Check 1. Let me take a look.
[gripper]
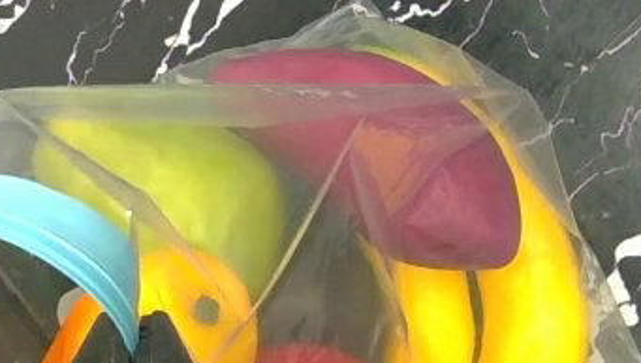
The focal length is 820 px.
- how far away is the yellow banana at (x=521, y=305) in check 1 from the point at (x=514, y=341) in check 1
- About 0.5 inches, straight-line.
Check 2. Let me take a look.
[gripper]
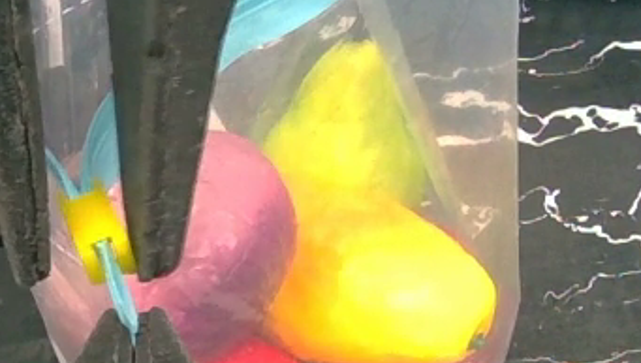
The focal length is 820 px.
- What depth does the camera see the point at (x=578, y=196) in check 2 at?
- It's about 16.2 inches away.
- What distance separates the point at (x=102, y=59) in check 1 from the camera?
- Somewhere near 15.6 inches.
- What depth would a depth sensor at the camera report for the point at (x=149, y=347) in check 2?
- The camera is 4.6 inches from the point at (x=149, y=347) in check 2.
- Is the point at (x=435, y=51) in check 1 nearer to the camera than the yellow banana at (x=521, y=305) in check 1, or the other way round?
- The yellow banana at (x=521, y=305) in check 1 is nearer.
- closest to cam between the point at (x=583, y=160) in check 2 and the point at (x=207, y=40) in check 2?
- the point at (x=207, y=40) in check 2
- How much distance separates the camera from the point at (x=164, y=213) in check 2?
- About 4.6 inches.
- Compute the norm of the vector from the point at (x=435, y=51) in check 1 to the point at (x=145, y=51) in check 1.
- roughly 5.4 inches
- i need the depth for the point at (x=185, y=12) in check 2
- Around 4.1 inches.
